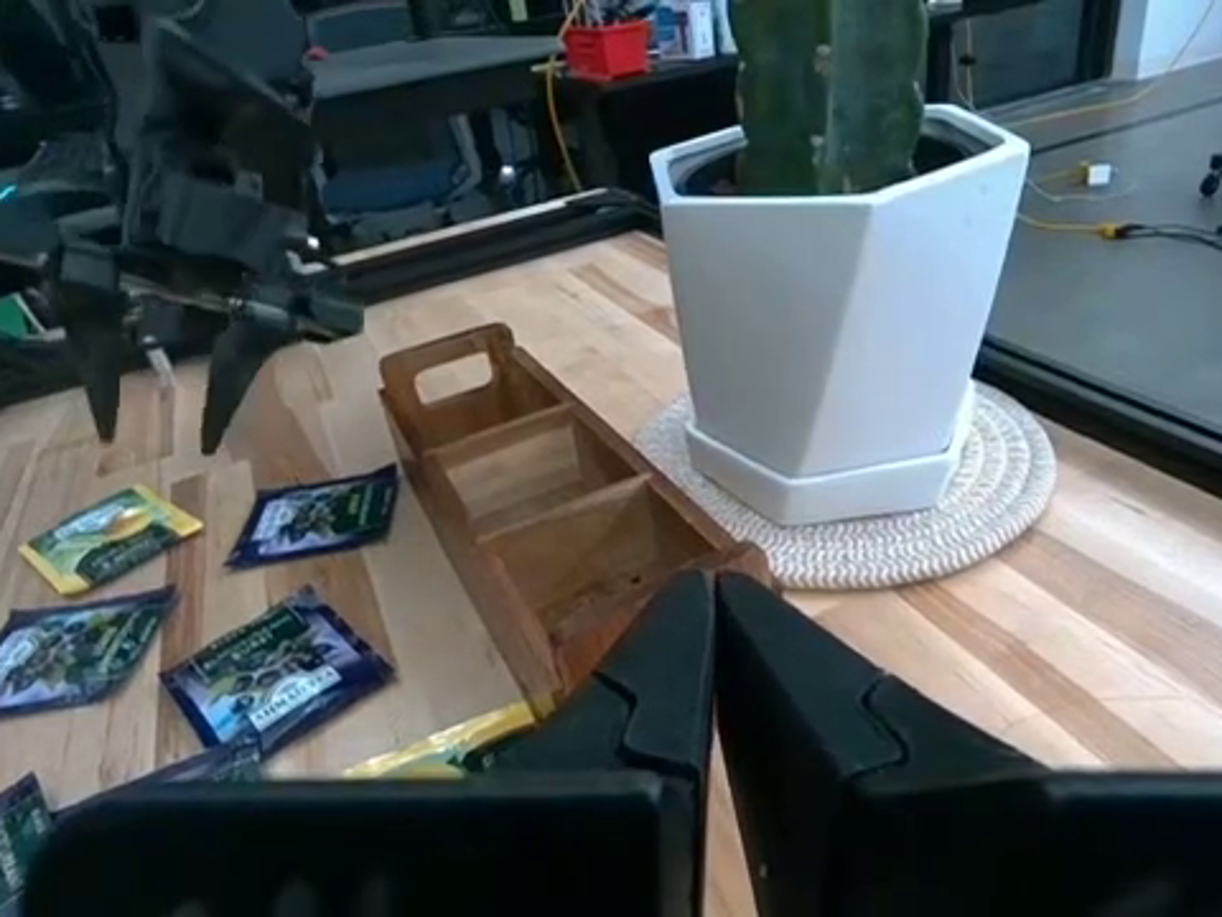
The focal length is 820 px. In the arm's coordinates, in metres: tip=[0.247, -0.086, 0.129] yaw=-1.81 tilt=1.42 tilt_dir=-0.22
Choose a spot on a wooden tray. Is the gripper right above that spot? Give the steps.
Wooden tray: pixel (568, 526)
Where the gripper would land: below the image
Error right in the image ≈ -0.056 m
Error up in the image ≈ 0.169 m
Image right, in the arm's axes = (cos(yaw), sin(yaw)) = (cos(-1.81), sin(-1.81)) = (-0.237, -0.972)
Image up, in the arm's axes = (-sin(yaw), cos(yaw)) = (0.972, -0.237)
Move = error right * image right + error up * image up = -0.056 * (-0.237, -0.972) + 0.169 * (0.972, -0.237) = (0.178, 0.014) m
New position = tip + move = (0.247, -0.086) + (0.178, 0.014) = (0.425, -0.072) m
Length of the move = sqrt(0.178^2 + 0.014^2) = 0.179 m
Lined up (within 0.02 m)? 0.179 >= 0.02, so no
